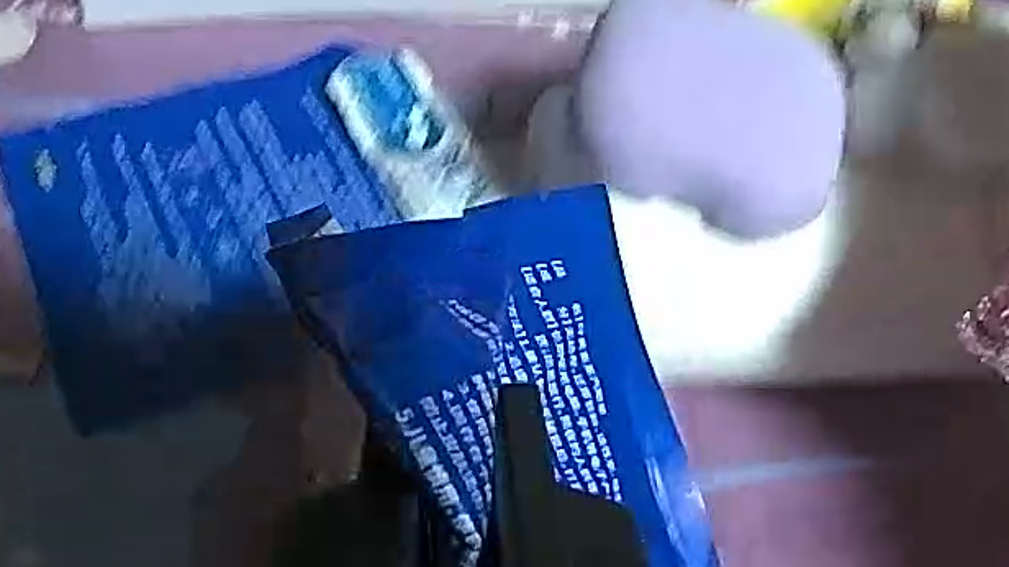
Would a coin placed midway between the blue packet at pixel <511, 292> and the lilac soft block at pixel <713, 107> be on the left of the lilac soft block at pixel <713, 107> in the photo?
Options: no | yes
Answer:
yes
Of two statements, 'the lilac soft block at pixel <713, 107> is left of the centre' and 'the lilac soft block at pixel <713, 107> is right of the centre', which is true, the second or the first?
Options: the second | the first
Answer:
the second
